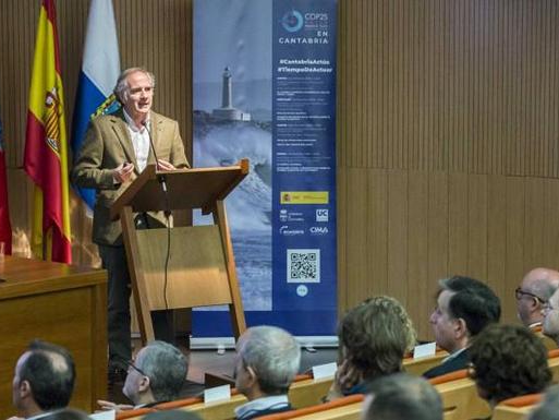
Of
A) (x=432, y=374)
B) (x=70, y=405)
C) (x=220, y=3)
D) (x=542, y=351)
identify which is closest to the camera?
(x=542, y=351)

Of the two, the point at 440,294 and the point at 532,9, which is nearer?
the point at 440,294

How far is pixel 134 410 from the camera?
16.7 ft

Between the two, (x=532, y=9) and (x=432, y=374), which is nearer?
(x=432, y=374)

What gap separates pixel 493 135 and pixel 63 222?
2.75m

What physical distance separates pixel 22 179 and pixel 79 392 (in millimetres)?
3373

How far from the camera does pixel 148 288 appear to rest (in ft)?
26.0

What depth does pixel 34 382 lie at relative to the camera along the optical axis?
5.10 m

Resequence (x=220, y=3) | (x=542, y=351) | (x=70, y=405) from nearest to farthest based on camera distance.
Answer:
(x=542, y=351) < (x=70, y=405) < (x=220, y=3)

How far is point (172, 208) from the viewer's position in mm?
8021

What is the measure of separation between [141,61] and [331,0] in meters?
1.24

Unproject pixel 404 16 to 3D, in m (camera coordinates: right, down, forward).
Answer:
(0.78, -1.20, 10.85)

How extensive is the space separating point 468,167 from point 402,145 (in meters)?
0.43

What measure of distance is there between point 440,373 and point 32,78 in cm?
537

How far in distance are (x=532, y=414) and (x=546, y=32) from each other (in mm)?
7928

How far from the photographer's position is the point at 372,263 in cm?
1109

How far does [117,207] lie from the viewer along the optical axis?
783cm

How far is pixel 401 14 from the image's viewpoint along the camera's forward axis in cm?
1084

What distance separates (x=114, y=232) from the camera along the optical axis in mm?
8664

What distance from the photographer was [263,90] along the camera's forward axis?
10407 millimetres

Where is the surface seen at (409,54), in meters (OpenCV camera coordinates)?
(0.80, -0.97, 10.86)

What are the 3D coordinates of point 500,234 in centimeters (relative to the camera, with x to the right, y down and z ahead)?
(139, 15, 1102)

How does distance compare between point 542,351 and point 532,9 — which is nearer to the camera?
point 542,351
